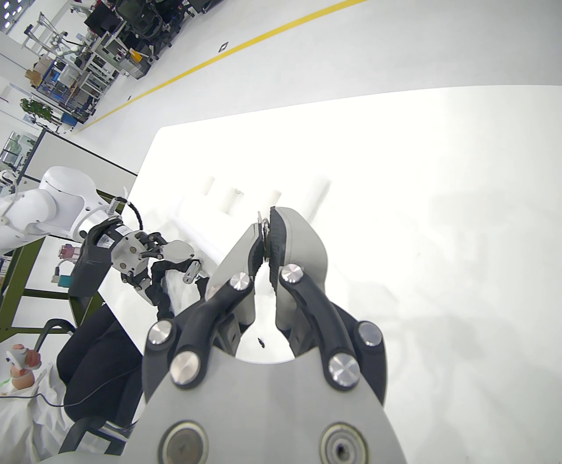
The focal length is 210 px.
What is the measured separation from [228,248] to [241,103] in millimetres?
1529

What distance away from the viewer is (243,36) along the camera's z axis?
186.7 cm

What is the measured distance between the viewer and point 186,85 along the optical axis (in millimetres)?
2203

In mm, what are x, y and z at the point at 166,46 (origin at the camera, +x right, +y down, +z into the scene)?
(-1701, -2847, 3164)

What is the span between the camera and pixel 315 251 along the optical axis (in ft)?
0.34

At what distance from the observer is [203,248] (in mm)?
393

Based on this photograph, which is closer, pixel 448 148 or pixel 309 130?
pixel 448 148

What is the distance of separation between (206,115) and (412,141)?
188.0 centimetres

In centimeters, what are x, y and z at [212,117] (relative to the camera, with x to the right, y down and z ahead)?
(-50.4, -88.7, 171.1)

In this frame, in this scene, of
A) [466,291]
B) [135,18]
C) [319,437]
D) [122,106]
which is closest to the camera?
[319,437]

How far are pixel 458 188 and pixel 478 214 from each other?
0.04 meters

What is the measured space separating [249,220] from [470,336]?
1.019ft

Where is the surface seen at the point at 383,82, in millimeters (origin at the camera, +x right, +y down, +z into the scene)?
(539, -688, 967)

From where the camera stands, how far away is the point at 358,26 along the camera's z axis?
116.8 centimetres

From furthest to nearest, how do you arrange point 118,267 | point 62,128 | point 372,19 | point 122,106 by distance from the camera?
1. point 62,128
2. point 122,106
3. point 372,19
4. point 118,267

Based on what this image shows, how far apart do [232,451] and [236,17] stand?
306.1cm

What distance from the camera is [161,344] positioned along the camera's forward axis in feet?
0.22

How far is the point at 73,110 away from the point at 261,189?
6.61 meters

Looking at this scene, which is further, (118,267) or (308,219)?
(118,267)

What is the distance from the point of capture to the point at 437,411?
186 mm

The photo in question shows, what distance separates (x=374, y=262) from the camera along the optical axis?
256 mm

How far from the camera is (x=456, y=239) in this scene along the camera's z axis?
0.22m

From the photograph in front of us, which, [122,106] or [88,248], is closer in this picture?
[88,248]
